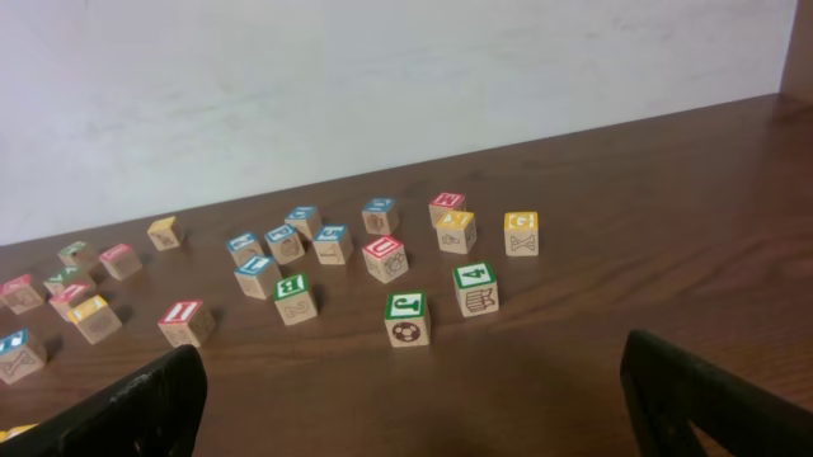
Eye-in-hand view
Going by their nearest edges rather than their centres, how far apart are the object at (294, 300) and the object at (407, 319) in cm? 8 cm
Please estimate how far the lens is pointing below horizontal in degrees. 31 deg
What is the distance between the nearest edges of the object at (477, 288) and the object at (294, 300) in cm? 12 cm
